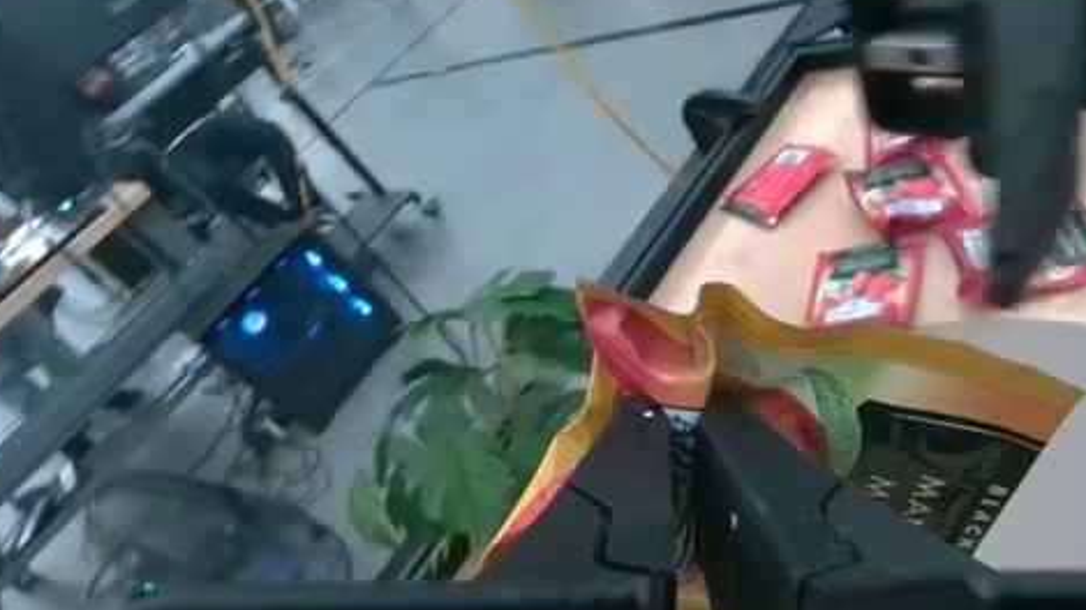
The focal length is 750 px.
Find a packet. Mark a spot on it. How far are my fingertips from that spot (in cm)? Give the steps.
Where the fingertips would meet: at (669, 413), depth ≈ 11.0 cm
Packet: at (786, 174), depth ≈ 54.7 cm
Ahead = object depth − fingertip depth = 54.7 − 11.0 = 43.7 cm
Right of the fingertips ≈ 12.6 cm
Down from the fingertips ≈ -9.8 cm
Distance = √(ahead² + right² + down²) = √(43.7² + 12.6² + (-9.8)²) = 46.5 cm
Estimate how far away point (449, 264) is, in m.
2.760
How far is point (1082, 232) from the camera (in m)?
0.384
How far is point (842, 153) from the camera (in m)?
0.537
